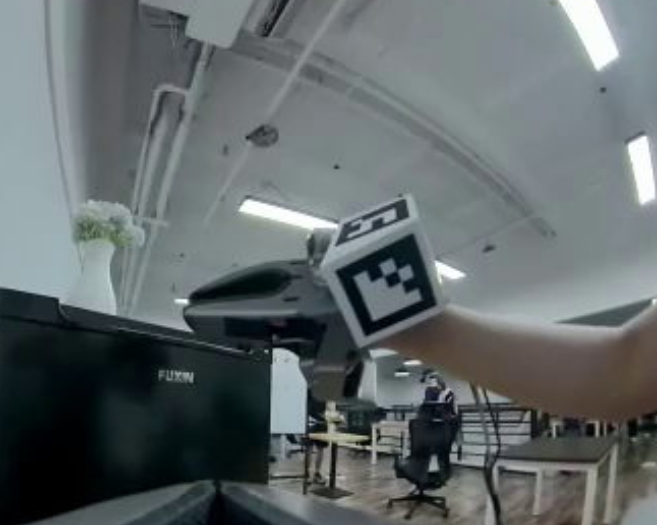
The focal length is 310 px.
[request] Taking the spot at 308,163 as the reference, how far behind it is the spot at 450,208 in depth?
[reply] around 100 cm
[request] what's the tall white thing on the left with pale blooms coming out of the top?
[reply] it's a white vase holding flowers.
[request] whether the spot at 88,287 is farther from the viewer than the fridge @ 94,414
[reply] yep
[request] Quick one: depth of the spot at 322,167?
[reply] around 364 cm
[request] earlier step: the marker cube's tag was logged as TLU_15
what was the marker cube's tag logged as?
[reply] it was logged as TLU_15.
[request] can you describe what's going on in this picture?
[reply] someone's bare arm reaches in from the right toward a dark handheld gripper device with a black and white marker cube on it. it's in a big open office or workshop with desks, a rolling chair and long ceiling lights. on the left there's a black box-like appliance with a white vase of flowers by it.
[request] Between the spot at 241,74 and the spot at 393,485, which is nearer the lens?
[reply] the spot at 241,74
